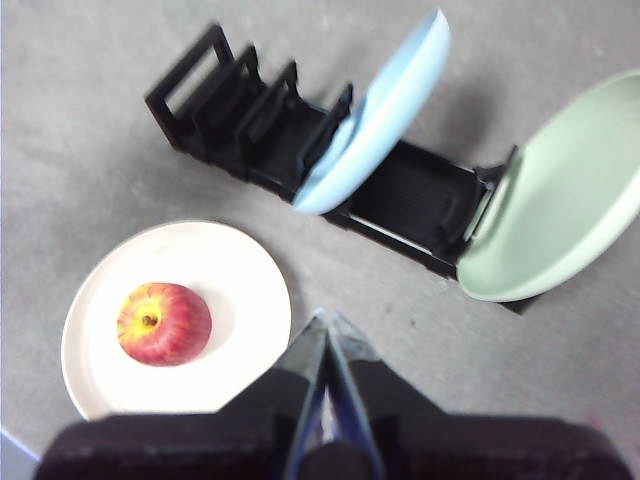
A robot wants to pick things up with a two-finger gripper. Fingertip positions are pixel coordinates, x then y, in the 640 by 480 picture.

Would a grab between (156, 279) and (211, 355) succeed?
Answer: Yes

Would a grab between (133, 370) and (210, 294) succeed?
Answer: Yes

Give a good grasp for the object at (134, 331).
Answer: [[134, 375], [201, 282]]

